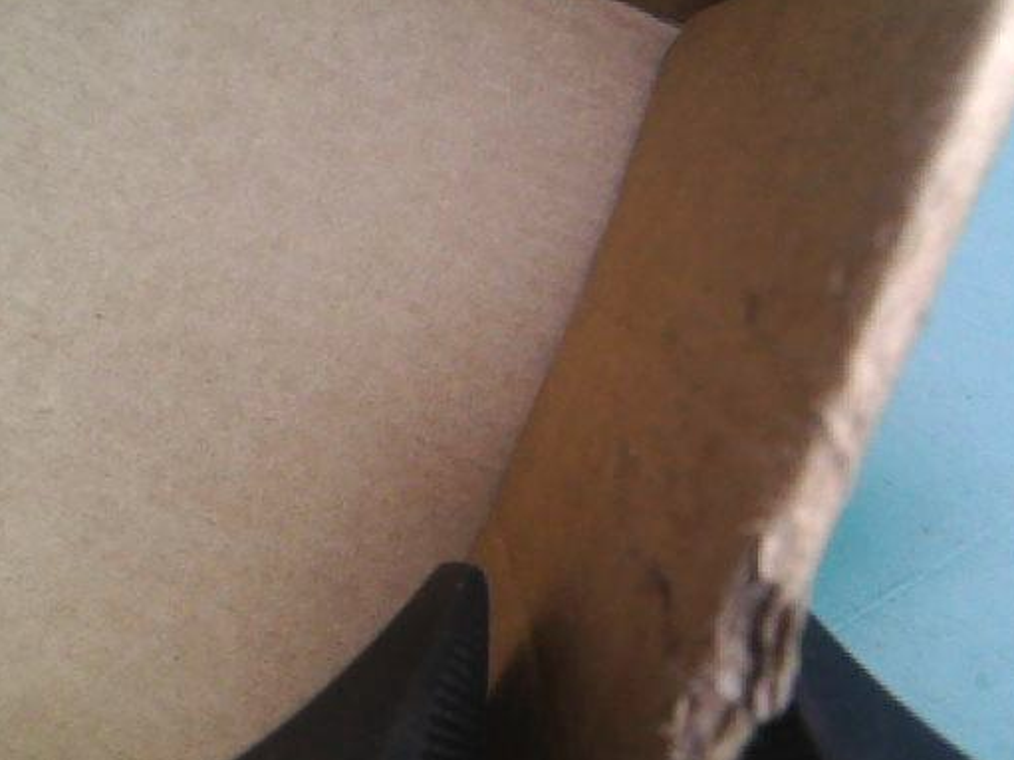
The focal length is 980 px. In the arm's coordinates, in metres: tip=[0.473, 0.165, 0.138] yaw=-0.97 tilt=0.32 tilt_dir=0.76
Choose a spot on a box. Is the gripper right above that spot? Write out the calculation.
Box: pixel (383, 264)
Where the gripper would land: (606, 636)
Gap right in the image: about -0.038 m
Gap up in the image: about 0.048 m
Image right, in the arm's axes = (cos(yaw), sin(yaw)) = (cos(-0.97), sin(-0.97)) = (0.565, -0.825)
Image up, in the arm's axes = (-sin(yaw), cos(yaw)) = (0.825, 0.565)
Move = gap right * image right + gap up * image up = -0.038 * (0.565, -0.825) + 0.048 * (0.825, 0.565) = (0.018, 0.058) m
New position = tip + move = (0.473, 0.165) + (0.018, 0.058) = (0.491, 0.223) m
Length of the move = sqrt(0.018^2 + 0.058^2) = 0.061 m
Lined up (within 0.02 m)? 0.061 >= 0.02, so no
